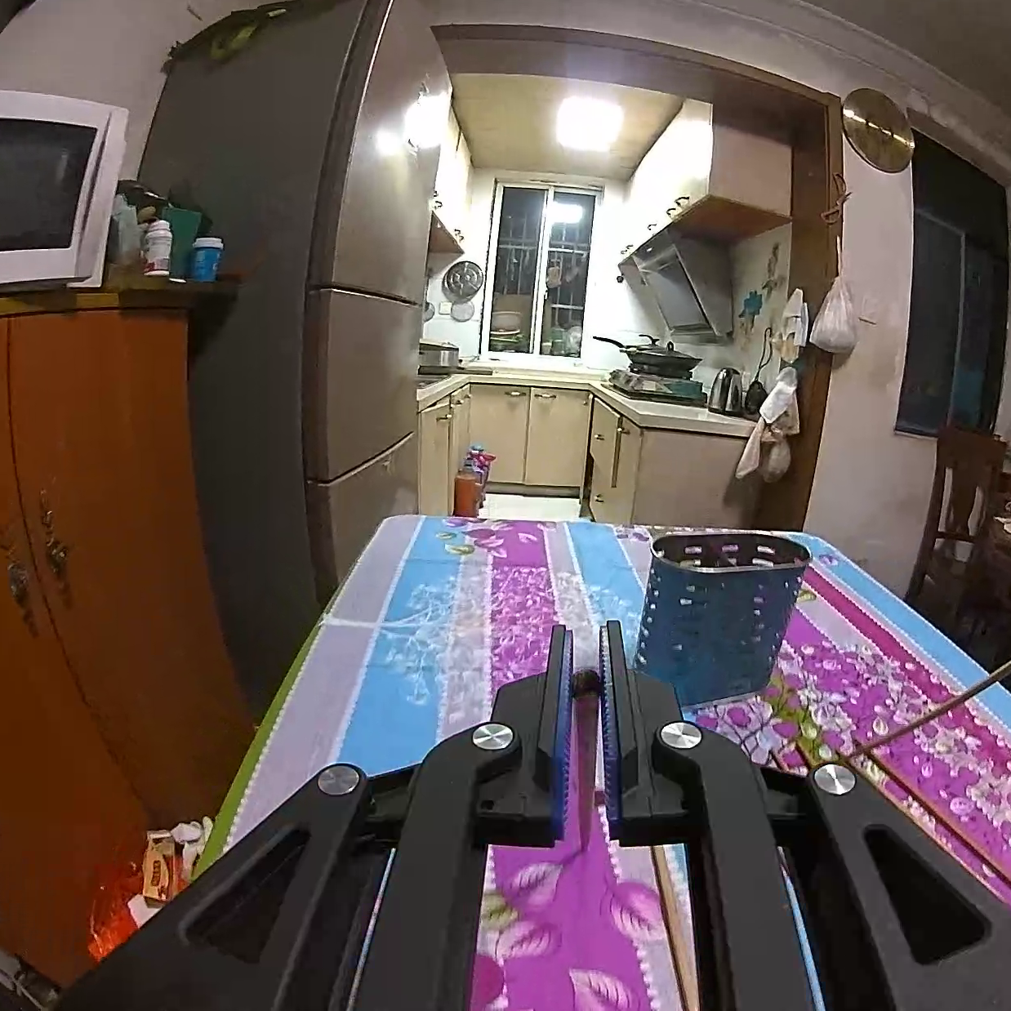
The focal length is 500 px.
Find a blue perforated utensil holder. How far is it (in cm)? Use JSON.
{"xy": [718, 617], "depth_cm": 38.6}
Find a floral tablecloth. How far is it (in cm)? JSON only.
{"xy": [452, 602], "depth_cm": 55.4}
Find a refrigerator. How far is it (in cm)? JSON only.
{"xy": [297, 275], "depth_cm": 71.4}
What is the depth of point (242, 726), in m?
0.856
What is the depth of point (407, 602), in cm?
54.1
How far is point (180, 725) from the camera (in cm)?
62.6
